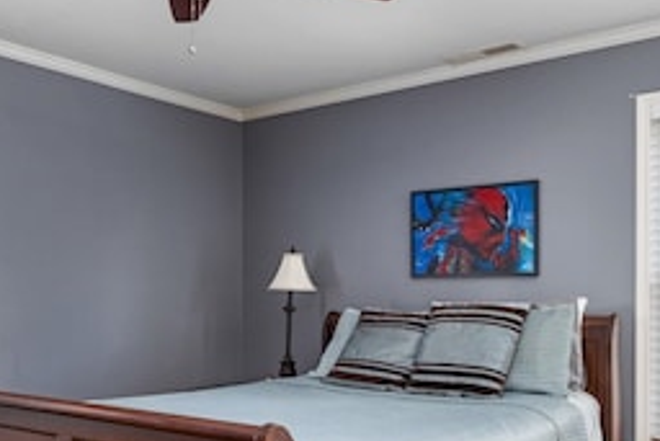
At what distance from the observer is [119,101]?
4.30m

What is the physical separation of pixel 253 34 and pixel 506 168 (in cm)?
133

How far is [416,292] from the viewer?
4078 mm

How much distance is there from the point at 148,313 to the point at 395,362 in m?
1.58

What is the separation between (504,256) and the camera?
12.4 feet

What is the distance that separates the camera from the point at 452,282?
396 centimetres

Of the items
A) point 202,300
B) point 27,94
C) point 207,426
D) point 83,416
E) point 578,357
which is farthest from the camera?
point 202,300

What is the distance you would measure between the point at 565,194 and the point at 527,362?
2.89ft

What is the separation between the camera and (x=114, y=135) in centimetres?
425

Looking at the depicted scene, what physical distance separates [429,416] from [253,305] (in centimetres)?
233

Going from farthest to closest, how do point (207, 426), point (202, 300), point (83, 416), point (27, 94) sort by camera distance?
point (202, 300) > point (27, 94) > point (83, 416) > point (207, 426)

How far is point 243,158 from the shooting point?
5.00m

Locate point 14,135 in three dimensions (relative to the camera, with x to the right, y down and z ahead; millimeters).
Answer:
(-1475, -377, 3786)

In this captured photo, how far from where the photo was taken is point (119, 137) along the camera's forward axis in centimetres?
427

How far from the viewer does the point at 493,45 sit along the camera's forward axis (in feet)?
12.3

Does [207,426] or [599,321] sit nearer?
[207,426]

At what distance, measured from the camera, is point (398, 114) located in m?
4.30

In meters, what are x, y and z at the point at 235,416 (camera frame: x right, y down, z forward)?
(-0.32, 0.66, 2.58)

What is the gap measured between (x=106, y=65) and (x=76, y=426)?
253 cm

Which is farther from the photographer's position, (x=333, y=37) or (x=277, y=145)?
(x=277, y=145)

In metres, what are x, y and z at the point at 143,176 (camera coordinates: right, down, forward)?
(-1.01, -0.22, 4.36)

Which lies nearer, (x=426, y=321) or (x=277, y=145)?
(x=426, y=321)

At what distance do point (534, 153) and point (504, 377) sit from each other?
3.85 ft
